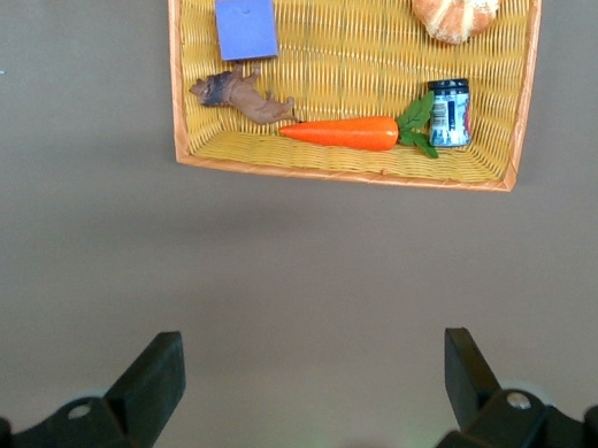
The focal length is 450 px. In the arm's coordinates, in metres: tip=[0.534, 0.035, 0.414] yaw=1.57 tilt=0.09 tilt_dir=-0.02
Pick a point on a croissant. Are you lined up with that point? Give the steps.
Croissant: at (455, 12)
Going straight down, the gripper lands at: (333, 161)
Offset right in the picture ~ 0.139 m
Offset up in the picture ~ 0.166 m
Picture right, in the arm's axes = (cos(yaw), sin(yaw)) = (cos(1.57), sin(1.57)) = (0.001, 1.000)
Picture up, in the arm's axes = (-sin(yaw), cos(yaw)) = (-1.000, 0.001)
Move = offset right * picture right + offset up * picture up = 0.139 * (0.001, 1.000) + 0.166 * (-1.000, 0.001) = (-0.166, 0.139) m
Goal = tip + move = (0.534, 0.035) + (-0.166, 0.139) = (0.368, 0.174) m
Length of the move = sqrt((-0.166)**2 + 0.139**2) = 0.217 m
Lined up (within 0.02 m)? 0.217 >= 0.02, so no
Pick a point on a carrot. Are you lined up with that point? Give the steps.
Carrot: at (377, 132)
Going straight down, the gripper lands at: (333, 161)
Offset right in the picture ~ 0.053 m
Offset up in the picture ~ 0.032 m
Picture right, in the arm's axes = (cos(yaw), sin(yaw)) = (cos(1.57), sin(1.57)) = (0.001, 1.000)
Picture up, in the arm's axes = (-sin(yaw), cos(yaw)) = (-1.000, 0.001)
Move = offset right * picture right + offset up * picture up = 0.053 * (0.001, 1.000) + 0.032 * (-1.000, 0.001) = (-0.032, 0.053) m
Goal = tip + move = (0.534, 0.035) + (-0.032, 0.053) = (0.502, 0.088) m
Length of the move = sqrt((-0.032)**2 + 0.053**2) = 0.062 m
Lined up (within 0.02 m)? 0.062 >= 0.02, so no
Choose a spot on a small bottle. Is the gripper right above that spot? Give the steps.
Small bottle: at (449, 125)
Going straight down, the gripper lands at: (333, 161)
Offset right in the picture ~ 0.135 m
Offset up in the picture ~ 0.040 m
Picture right, in the arm's axes = (cos(yaw), sin(yaw)) = (cos(1.57), sin(1.57)) = (0.001, 1.000)
Picture up, in the arm's axes = (-sin(yaw), cos(yaw)) = (-1.000, 0.001)
Move = offset right * picture right + offset up * picture up = 0.135 * (0.001, 1.000) + 0.040 * (-1.000, 0.001) = (-0.040, 0.135) m
Goal = tip + move = (0.534, 0.035) + (-0.040, 0.135) = (0.494, 0.170) m
Length of the move = sqrt((-0.040)**2 + 0.135**2) = 0.141 m
Lined up (within 0.02 m)? 0.141 >= 0.02, so no
